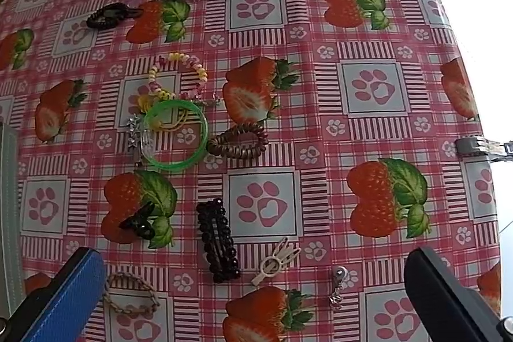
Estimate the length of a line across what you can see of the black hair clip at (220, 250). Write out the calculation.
Actual size ≈ 8.0 cm
Edge pixels: (207, 201), (228, 280)
Size in the image = √((228 - 207)² + (280 - 201)²) = 82 px
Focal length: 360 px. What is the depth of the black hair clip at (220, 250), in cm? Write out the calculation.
Distance from the camera = focal length × actual size / size in the image = 360 × 8.0 / 82 = 35.1 cm
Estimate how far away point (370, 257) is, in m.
0.32
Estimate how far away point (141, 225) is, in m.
0.33
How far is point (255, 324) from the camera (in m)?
0.31
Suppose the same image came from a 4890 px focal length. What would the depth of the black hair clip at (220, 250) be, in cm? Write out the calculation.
Distance from the camera = focal length × actual size / size in the image = 4890 × 8.0 / 82 = 477.1 cm
